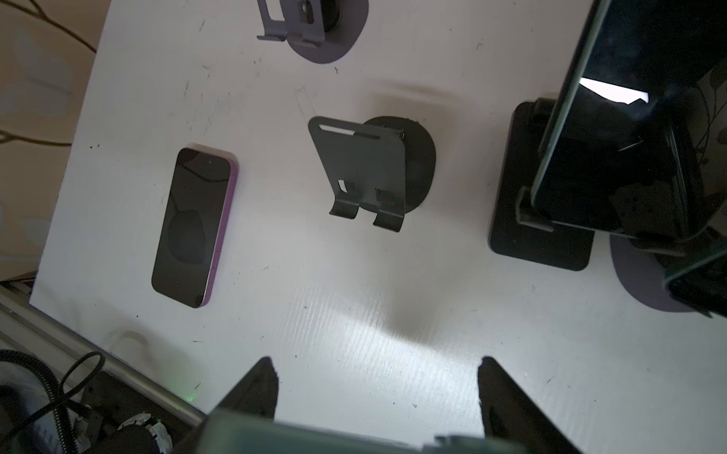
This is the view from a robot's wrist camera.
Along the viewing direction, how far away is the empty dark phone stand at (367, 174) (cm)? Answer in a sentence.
From where the picture was taken, the empty dark phone stand at (367, 174) is about 16.1 cm away.

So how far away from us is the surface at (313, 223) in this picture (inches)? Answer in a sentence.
Relative to the camera, the surface at (313, 223) sits at a depth of 10.2 in.

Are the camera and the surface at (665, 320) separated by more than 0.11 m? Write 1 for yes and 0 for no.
1

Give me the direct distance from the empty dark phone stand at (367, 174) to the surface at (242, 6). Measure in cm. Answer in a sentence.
The surface at (242, 6) lies at a distance from the empty dark phone stand at (367, 174) of about 26.1 cm.

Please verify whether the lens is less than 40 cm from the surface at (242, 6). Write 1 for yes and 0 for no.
1

